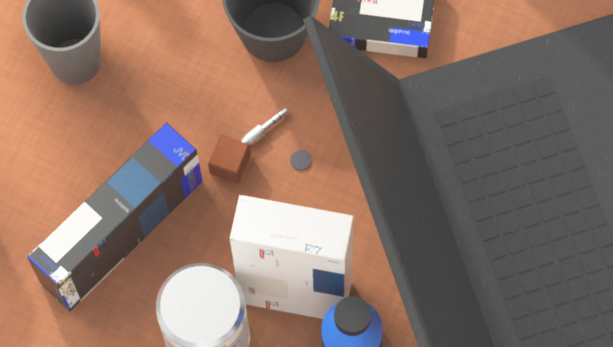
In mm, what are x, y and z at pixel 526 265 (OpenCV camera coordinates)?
(194, 81, 1715)

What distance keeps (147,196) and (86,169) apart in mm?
119

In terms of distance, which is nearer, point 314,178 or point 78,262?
point 78,262

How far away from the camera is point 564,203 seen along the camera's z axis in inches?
68.28

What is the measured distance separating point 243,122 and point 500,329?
30.3 cm

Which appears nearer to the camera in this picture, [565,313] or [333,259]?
[333,259]

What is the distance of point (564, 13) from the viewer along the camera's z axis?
1.81m

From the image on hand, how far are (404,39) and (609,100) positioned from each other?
0.638 feet

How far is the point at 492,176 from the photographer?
1.74m

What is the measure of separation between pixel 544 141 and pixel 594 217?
0.274 ft

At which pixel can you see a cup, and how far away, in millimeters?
[63,32], 1791 millimeters

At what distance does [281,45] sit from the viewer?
68.48 inches

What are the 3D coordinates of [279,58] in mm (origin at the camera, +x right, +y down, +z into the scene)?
(-25, -106, 1785)

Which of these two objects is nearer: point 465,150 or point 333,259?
point 333,259

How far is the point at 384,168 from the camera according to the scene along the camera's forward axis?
1593 millimetres

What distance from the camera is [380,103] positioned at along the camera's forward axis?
1.68 metres

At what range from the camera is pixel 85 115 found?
1.78 metres

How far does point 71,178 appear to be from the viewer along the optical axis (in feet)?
5.78
